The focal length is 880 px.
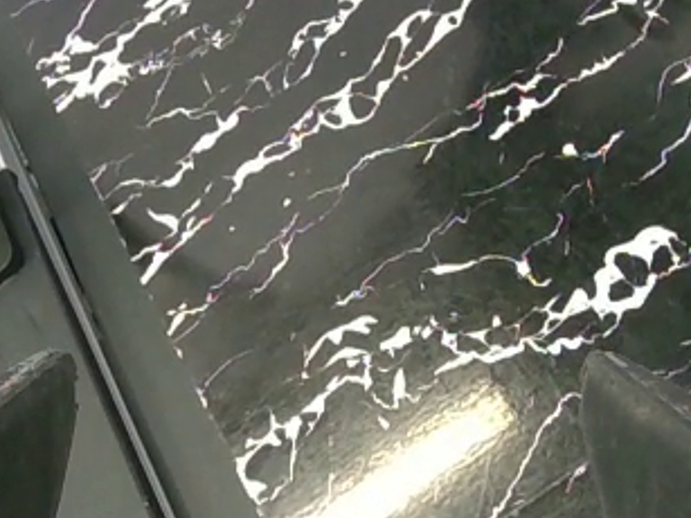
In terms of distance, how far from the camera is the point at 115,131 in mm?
486

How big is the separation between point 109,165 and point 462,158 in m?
0.196

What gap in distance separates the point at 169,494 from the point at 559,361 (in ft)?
0.582

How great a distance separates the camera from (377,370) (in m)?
0.373

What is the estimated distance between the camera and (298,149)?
436 mm

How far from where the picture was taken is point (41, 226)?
1.559ft

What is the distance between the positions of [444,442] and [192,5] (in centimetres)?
29.7

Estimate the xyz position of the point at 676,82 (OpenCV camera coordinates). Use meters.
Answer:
(0.142, -0.076, 0.379)

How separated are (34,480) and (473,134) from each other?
1.008ft

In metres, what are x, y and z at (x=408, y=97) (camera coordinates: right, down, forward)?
(0.030, -0.077, 0.425)

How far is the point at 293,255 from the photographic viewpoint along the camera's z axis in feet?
1.348

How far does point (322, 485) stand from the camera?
0.360 meters

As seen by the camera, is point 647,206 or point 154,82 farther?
point 154,82

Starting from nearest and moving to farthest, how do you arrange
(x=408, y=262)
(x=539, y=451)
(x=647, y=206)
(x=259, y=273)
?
(x=539, y=451), (x=647, y=206), (x=408, y=262), (x=259, y=273)

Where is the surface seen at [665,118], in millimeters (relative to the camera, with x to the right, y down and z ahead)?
(135, -60, 374)

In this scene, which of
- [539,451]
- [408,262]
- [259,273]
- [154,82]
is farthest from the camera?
[154,82]

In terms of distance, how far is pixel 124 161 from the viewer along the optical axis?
47.4 cm

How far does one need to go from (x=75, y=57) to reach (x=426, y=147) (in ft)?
0.782

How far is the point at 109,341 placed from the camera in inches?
17.02

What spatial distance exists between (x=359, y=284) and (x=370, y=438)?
0.069 m

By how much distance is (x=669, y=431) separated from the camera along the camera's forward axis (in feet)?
0.360

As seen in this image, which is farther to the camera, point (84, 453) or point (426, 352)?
point (84, 453)
